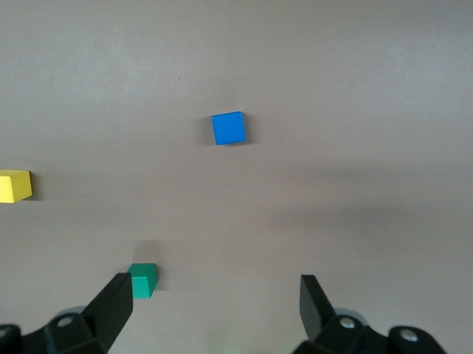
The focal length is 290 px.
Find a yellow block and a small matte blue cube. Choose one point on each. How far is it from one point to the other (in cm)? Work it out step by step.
Yellow block: at (15, 182), depth: about 51.0 cm
Small matte blue cube: at (229, 125), depth: about 47.2 cm
Gap across the image: about 39.8 cm
Depth gap = 51.0 - 47.2 = 3.8 cm
Straight-line distance = sqrt(gap across the image^2 + depth gap^2) = sqrt(39.8^2 + 3.8^2) = 40.0 cm
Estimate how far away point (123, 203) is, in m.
0.561
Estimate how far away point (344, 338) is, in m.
0.097
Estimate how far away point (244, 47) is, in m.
0.489
